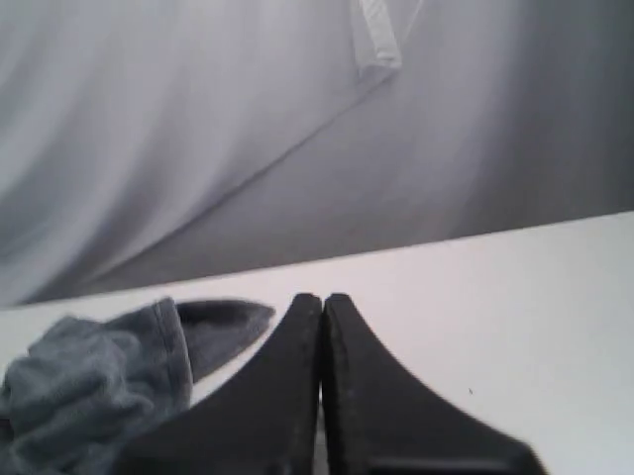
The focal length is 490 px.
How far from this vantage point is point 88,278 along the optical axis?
4.255ft

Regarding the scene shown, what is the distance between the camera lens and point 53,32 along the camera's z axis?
1063mm

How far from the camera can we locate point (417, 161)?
1.115 m

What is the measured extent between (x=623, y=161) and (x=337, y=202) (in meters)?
0.623

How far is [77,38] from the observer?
3.486 feet

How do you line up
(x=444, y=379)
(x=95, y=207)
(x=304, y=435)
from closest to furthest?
(x=304, y=435) → (x=444, y=379) → (x=95, y=207)

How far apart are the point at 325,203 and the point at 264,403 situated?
1121 millimetres

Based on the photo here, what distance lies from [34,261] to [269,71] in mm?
780

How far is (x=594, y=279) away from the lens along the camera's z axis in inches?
21.58

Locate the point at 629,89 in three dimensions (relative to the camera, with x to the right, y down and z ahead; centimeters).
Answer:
(63.4, -25.9, 99.6)

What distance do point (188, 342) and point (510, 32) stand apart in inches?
33.22

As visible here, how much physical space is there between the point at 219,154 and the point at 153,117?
16.9cm

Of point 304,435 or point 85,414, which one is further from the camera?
point 85,414

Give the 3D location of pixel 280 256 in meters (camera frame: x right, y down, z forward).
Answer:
(-0.091, 0.103, 1.262)

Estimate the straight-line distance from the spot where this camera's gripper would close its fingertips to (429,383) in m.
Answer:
0.393

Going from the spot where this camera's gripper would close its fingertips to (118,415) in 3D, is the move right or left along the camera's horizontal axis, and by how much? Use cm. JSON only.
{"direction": "left", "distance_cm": 20.3}

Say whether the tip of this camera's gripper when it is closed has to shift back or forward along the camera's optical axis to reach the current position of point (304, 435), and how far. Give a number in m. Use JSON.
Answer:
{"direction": "back", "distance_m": 0.062}

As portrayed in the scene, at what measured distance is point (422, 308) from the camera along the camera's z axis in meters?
0.583

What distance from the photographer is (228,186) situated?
1.198 meters

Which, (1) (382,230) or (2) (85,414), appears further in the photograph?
(1) (382,230)

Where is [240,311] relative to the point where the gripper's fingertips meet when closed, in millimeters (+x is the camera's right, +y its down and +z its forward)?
(-101, 90, 524)

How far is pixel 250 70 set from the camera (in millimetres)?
1067

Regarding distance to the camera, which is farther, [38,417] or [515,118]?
[515,118]

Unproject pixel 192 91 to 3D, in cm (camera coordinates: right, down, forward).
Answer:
(-27.6, -28.2, 110.0)

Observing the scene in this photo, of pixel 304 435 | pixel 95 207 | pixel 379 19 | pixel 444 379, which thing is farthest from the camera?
pixel 95 207

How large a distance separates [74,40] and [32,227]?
1.573 ft

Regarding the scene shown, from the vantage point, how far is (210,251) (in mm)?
1281
